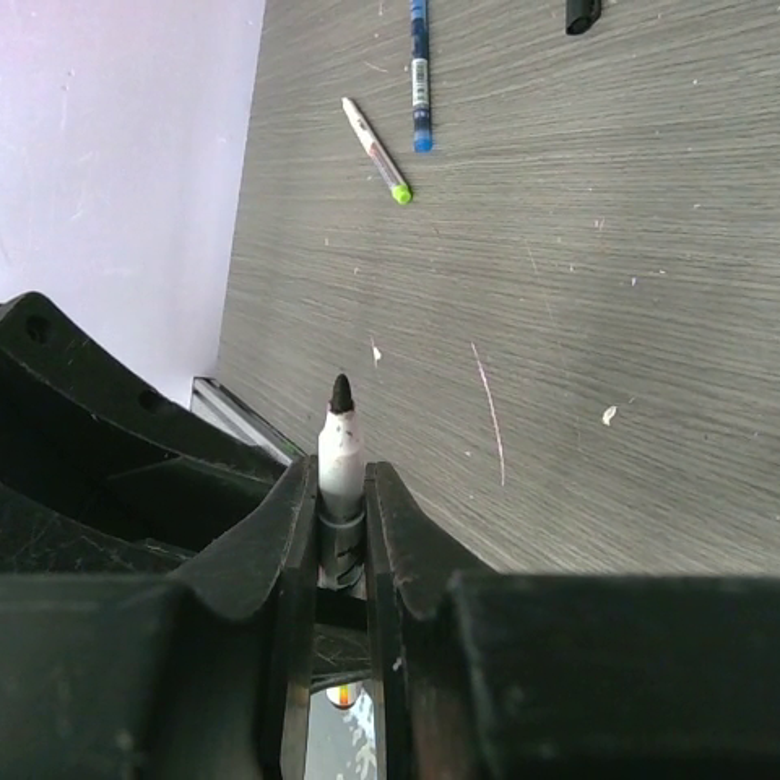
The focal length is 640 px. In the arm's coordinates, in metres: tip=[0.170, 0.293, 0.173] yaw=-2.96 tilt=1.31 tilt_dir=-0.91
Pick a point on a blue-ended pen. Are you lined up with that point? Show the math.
Blue-ended pen: pixel (420, 25)
Going straight down, the gripper lands at: (728, 480)
Offset right in the picture ~ -0.155 m
Offset up in the picture ~ 0.285 m
Picture right, in the arm's axes = (cos(yaw), sin(yaw)) = (cos(-2.96), sin(-2.96)) = (-0.984, -0.181)
Picture up, in the arm's axes = (-sin(yaw), cos(yaw)) = (0.181, -0.984)
Move = offset right * picture right + offset up * picture up = -0.155 * (-0.984, -0.181) + 0.285 * (0.181, -0.984) = (0.204, -0.252) m
Target = tip + move = (0.170, 0.293) + (0.204, -0.252) = (0.374, 0.041) m
Distance to move = sqrt(0.204**2 + (-0.252)**2) = 0.324 m
Lined up (within 0.02 m)? 0.324 >= 0.02, so no
